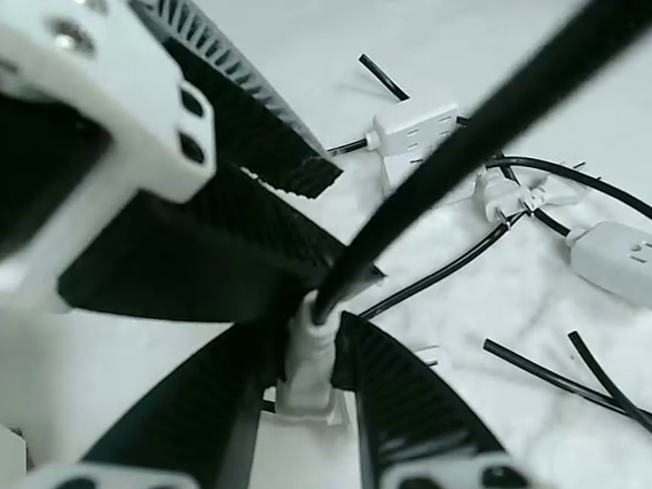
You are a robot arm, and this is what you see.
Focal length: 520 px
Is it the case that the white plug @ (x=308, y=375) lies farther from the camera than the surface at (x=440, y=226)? No.
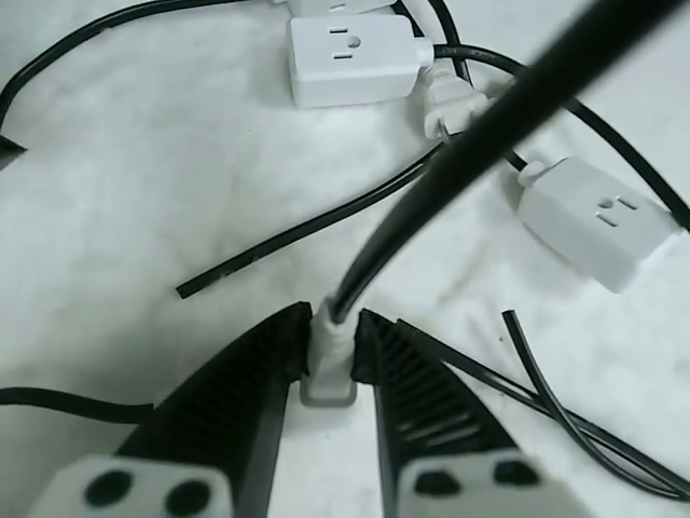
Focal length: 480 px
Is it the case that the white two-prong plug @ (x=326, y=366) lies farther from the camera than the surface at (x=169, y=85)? No.
